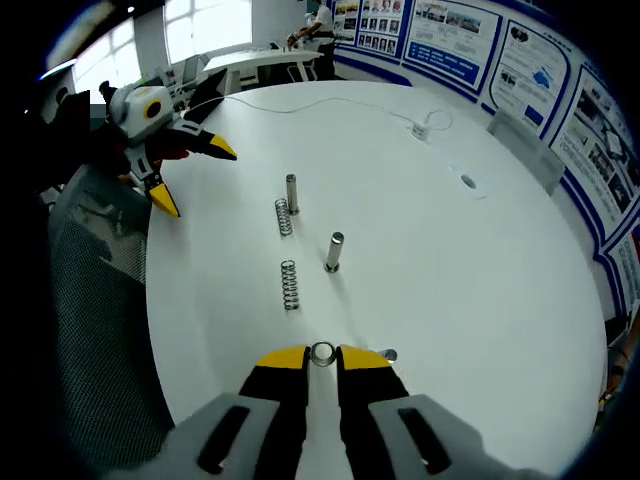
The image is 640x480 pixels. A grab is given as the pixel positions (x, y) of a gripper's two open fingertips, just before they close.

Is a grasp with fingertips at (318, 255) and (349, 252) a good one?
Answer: Yes

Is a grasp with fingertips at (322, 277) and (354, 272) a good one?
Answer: No

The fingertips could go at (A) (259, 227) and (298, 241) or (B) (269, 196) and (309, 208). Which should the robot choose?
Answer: B

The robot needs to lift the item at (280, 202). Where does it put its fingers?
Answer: [[271, 190], [308, 208]]

